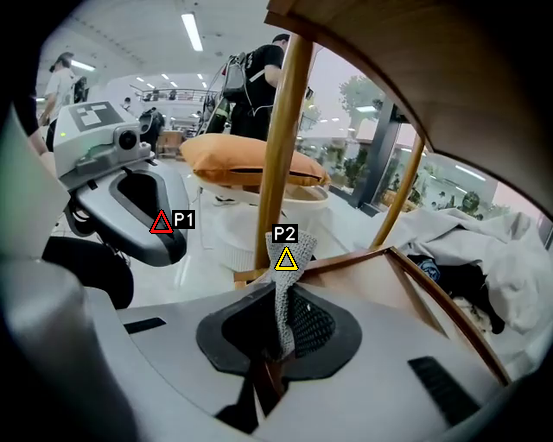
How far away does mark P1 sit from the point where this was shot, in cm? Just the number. 6.7
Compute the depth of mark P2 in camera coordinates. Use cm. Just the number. 9.9
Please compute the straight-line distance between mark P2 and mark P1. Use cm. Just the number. 9.2
